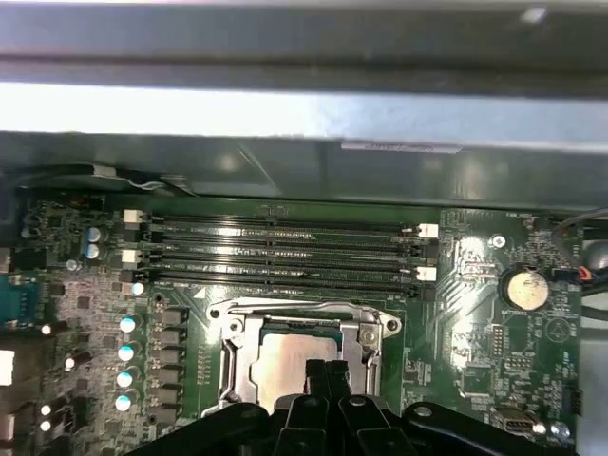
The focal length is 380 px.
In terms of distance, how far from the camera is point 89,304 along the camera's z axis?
0.21 meters

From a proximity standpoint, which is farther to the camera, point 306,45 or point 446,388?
point 446,388

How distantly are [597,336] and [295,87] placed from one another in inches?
9.26

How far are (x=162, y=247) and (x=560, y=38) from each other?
0.19 meters

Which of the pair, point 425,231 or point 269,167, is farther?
point 425,231

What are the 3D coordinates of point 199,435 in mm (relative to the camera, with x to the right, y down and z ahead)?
(-26, 52, 96)

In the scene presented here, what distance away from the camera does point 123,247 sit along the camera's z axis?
0.675 ft

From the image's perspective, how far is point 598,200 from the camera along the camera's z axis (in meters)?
0.17

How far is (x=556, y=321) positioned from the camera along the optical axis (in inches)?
7.54

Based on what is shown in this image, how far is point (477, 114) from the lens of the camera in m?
0.05

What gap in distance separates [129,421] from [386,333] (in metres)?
0.15

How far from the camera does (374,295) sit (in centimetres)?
19.6

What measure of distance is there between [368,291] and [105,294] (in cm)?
14.2

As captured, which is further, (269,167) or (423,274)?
(423,274)

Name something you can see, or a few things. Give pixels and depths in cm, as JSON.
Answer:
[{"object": "round coin battery", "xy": [524, 286], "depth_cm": 18.7}]

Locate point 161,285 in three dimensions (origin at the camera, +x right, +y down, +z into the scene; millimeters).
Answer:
(-76, 29, 204)

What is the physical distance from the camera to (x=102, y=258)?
206mm

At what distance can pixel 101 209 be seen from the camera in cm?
20.7
